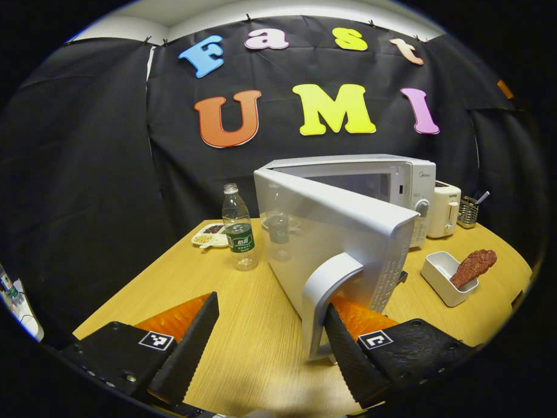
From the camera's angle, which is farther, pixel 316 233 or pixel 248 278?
pixel 248 278

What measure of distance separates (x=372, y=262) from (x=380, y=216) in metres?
0.032

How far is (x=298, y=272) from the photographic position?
0.770 ft

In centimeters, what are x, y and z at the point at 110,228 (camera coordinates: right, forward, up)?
(-68.4, 55.8, -9.0)

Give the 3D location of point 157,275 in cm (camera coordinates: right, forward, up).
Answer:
(-30.8, 39.3, -19.2)

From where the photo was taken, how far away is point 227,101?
706mm

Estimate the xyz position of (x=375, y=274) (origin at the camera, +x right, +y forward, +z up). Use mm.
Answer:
(61, 104, -46)

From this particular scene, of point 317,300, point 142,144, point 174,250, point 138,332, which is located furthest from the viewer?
point 142,144

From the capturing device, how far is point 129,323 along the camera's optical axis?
0.219m

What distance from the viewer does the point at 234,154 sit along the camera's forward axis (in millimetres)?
768

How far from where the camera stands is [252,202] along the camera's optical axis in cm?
81.4

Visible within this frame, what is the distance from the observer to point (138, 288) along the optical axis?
32.9cm

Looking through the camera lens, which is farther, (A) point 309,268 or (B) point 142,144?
(B) point 142,144

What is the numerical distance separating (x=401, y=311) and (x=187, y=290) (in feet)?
1.370

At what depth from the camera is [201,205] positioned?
2.721 ft

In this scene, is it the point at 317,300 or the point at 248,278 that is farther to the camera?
the point at 248,278

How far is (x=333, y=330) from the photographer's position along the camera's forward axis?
95mm

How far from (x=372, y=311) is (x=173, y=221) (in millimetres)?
925

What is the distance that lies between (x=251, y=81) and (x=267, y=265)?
845 millimetres

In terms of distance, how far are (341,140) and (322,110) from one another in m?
0.169

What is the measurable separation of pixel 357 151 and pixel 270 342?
820mm

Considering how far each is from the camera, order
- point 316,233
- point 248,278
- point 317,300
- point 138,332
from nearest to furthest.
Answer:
point 138,332, point 317,300, point 316,233, point 248,278

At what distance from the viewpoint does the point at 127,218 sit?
0.630 m
